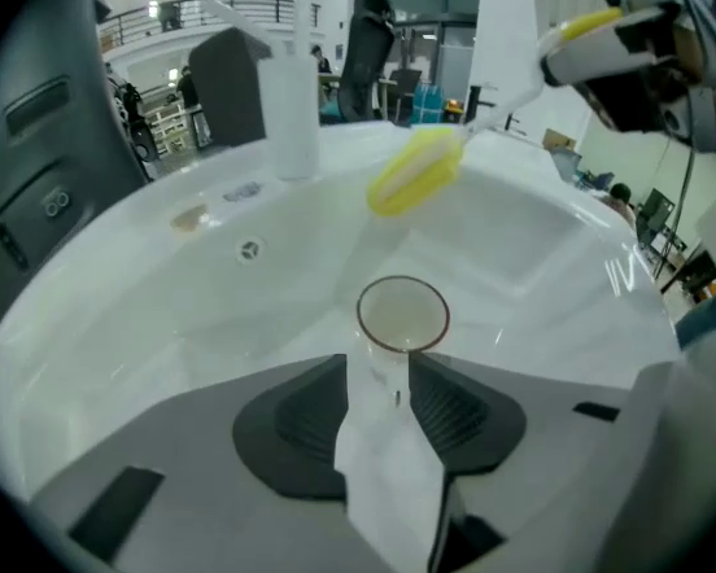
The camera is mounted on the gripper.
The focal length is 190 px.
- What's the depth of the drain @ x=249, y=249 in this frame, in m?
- Its depth is about 0.166 m.
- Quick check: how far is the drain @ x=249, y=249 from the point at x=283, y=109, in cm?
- I'd say 13.0 cm.
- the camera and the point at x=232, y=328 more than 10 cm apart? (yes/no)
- yes
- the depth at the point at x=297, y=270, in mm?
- Somewhere near 216 mm.
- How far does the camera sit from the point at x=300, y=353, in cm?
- I'd estimate 23.1 cm.
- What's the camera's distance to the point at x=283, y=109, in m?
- Its depth is about 0.127 m.
